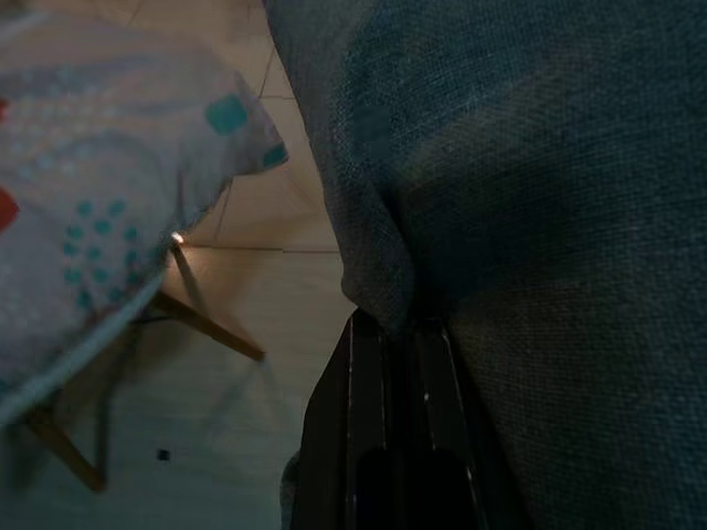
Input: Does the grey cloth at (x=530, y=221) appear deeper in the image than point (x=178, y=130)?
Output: no
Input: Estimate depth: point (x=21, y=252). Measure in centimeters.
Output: ~40.8 cm
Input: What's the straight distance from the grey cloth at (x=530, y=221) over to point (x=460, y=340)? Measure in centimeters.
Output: ~2.6 cm
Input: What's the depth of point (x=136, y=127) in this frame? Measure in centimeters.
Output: ~44.0 cm
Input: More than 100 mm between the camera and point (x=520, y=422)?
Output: no
